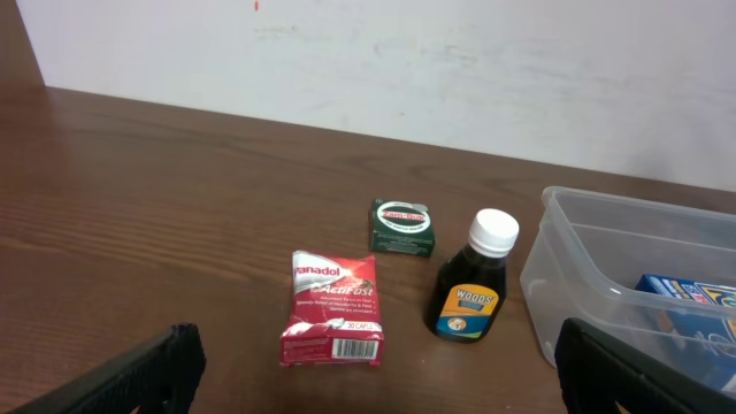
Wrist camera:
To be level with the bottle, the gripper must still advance 141 millimetres.
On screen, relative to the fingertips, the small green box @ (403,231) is higher.
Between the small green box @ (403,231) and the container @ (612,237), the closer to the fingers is the small green box.
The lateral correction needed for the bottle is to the right.
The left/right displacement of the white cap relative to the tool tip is 80 millimetres right.
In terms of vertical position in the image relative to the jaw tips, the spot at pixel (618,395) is further down.
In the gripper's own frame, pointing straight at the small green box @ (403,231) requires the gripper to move down.
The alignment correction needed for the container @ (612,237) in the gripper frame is 225 millimetres right and 105 millimetres down.
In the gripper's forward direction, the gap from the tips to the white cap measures 138 millimetres.
